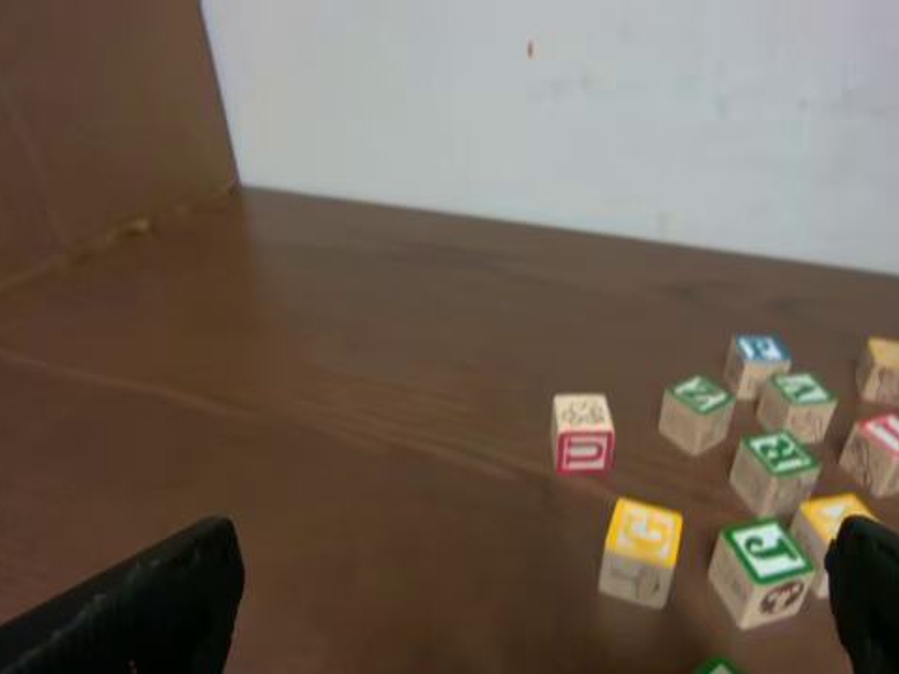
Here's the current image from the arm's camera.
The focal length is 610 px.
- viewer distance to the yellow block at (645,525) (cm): 26.5
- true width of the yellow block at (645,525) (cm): 2.9
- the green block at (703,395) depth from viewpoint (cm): 34.5
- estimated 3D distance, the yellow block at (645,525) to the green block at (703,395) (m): 0.105
